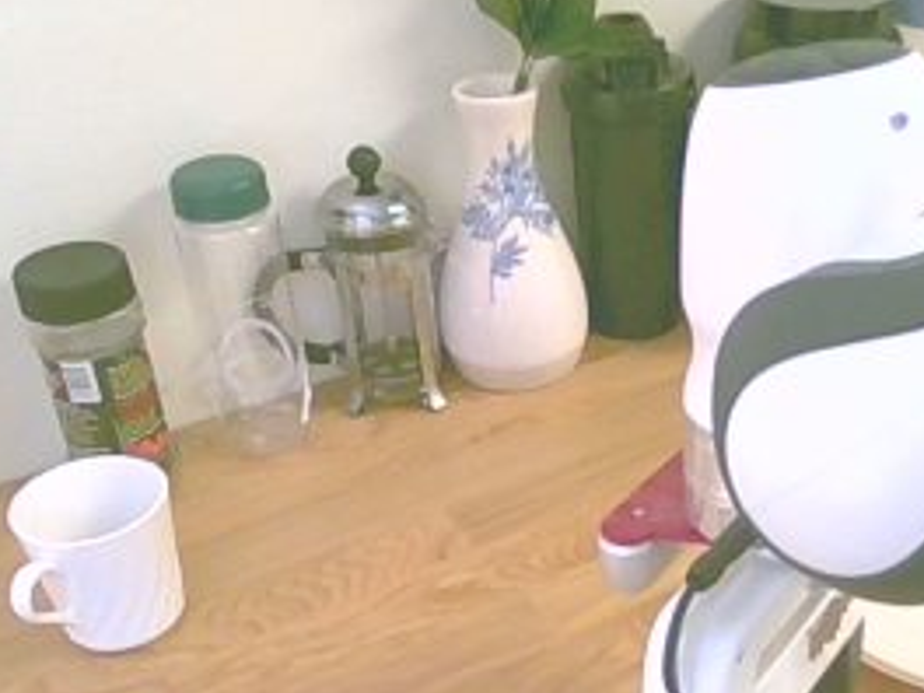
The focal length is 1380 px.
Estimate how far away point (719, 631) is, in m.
0.483
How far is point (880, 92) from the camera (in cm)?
43.0
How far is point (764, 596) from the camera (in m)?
0.499
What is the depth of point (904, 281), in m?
0.345
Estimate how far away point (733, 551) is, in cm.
49.4
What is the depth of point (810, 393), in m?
0.360
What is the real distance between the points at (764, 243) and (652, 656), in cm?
14.9
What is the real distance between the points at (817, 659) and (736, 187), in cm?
20.5
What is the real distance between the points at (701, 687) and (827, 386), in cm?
16.1
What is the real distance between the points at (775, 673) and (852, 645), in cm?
11.3
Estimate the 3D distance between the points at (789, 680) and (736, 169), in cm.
20.1
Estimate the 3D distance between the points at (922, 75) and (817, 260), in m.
0.066
